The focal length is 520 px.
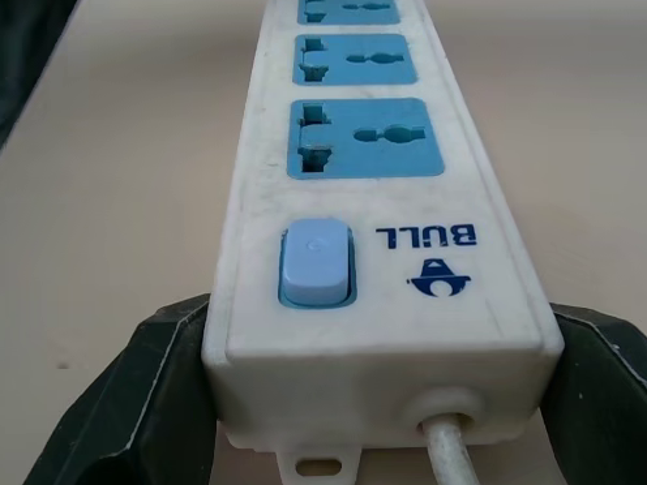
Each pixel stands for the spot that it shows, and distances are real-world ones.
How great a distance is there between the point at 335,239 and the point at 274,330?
0.062 ft

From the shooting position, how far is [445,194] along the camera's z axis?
100mm

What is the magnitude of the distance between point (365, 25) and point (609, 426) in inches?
5.25

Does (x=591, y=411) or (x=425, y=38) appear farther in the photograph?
(x=425, y=38)

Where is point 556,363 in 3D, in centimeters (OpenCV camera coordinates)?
(3.6, 1.8, 7.7)

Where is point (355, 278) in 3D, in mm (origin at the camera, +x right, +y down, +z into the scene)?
(5, 6, 84)

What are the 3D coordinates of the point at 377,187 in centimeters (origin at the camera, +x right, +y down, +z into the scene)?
(1.1, -1.1, 10.2)

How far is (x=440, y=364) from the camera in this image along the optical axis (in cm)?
7.5

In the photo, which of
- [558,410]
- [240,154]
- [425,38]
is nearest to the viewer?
[558,410]

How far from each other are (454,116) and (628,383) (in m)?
0.076

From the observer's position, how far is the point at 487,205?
0.318 ft

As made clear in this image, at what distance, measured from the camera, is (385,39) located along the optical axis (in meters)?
0.153

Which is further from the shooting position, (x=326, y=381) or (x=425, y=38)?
(x=425, y=38)

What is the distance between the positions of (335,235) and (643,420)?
0.051m

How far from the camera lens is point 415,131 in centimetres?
11.9

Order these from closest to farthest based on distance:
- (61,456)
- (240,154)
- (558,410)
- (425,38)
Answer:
1. (61,456)
2. (558,410)
3. (240,154)
4. (425,38)

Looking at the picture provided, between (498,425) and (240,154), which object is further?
(240,154)

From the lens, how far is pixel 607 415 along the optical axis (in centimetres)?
6.8

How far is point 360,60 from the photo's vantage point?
0.479 ft

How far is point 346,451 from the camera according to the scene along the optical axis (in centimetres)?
8.8

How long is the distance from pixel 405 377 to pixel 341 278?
1.8 cm

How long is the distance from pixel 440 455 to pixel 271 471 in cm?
3.7

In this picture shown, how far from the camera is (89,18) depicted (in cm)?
25.0
